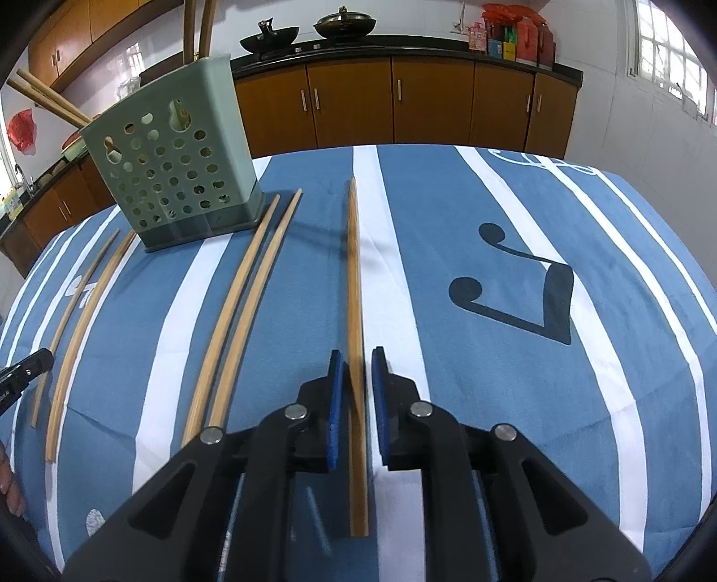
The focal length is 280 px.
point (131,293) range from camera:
17.8 centimeters
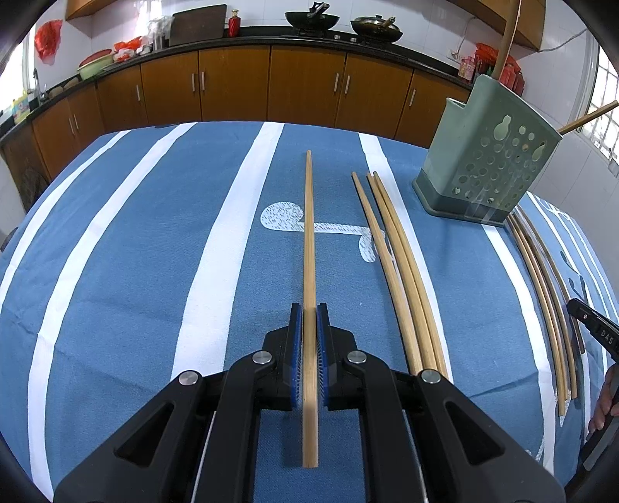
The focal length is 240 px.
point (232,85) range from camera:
98.8 centimeters
